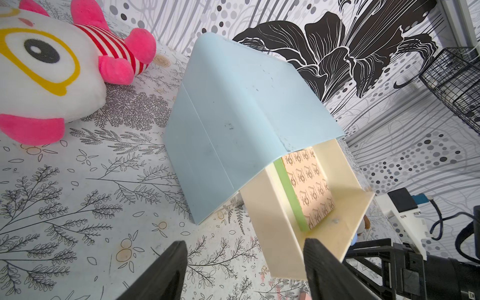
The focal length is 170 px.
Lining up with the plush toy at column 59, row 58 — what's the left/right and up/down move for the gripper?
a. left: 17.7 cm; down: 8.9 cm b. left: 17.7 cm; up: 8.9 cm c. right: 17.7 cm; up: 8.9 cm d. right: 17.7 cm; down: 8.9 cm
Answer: b
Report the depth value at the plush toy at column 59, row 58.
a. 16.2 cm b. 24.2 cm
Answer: a
